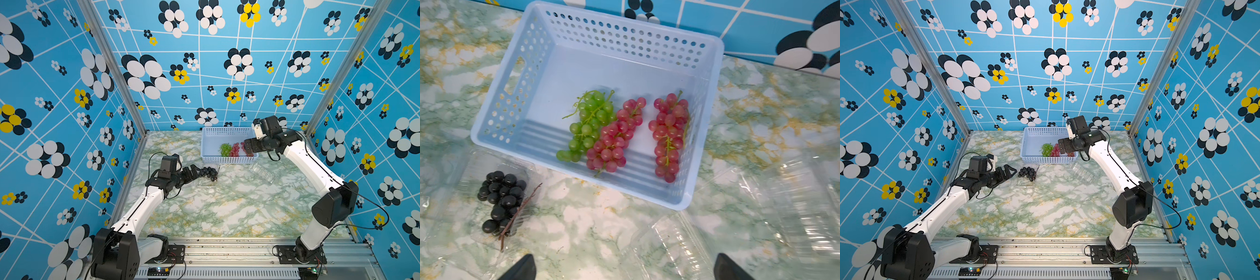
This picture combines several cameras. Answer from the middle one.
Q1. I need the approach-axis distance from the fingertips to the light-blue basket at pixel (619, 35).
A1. approx. 33.2 centimeters

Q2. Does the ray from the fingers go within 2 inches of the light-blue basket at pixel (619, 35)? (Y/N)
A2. N

